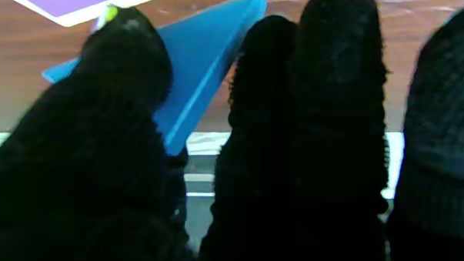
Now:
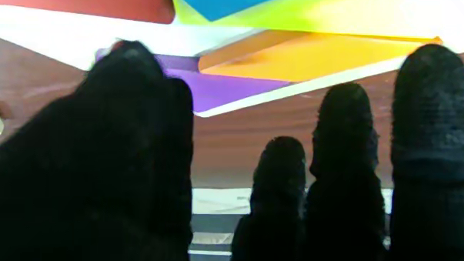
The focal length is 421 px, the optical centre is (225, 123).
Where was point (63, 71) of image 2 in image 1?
out of view
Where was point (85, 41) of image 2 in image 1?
out of view
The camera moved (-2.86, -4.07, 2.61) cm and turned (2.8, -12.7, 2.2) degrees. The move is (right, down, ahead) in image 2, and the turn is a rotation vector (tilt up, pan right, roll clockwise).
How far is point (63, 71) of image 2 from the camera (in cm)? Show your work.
Match in image 1: out of view, so can't triangulate
Estimated depth ≈ 24.3 cm
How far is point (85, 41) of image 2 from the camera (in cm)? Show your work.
Match in image 1: out of view, so can't triangulate
Estimated depth ≈ 19.5 cm
